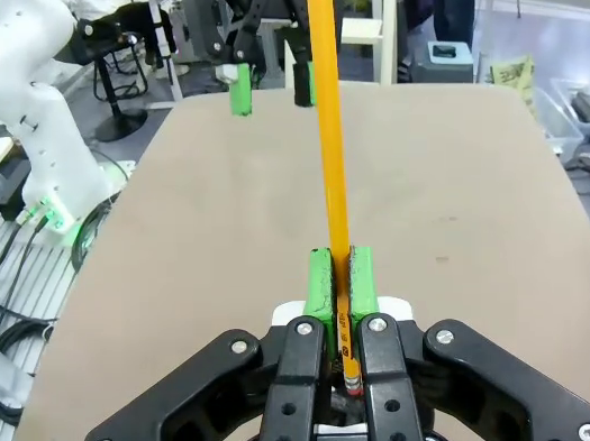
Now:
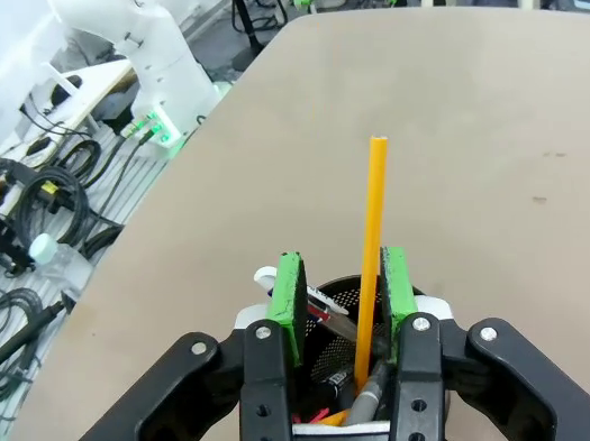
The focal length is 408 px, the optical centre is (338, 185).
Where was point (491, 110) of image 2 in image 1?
[386, 185]
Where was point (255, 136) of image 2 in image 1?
[170, 225]
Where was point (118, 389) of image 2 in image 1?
out of view
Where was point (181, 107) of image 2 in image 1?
[74, 192]
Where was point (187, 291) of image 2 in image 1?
[142, 384]
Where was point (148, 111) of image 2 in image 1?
[42, 197]
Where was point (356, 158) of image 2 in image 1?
[274, 241]
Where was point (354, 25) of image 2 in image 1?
hidden
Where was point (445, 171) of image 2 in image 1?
[357, 245]
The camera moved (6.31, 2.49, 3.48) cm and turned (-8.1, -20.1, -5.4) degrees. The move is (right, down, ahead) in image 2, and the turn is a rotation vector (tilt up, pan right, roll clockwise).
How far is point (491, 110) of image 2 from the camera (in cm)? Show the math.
Same point in image 1: (386, 185)
Lens distortion: too large to triangulate
Depth by eye: about 39.1 cm
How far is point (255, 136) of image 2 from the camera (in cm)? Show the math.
Same point in image 1: (170, 225)
Lens distortion: too large to triangulate
Depth by eye: about 45.5 cm
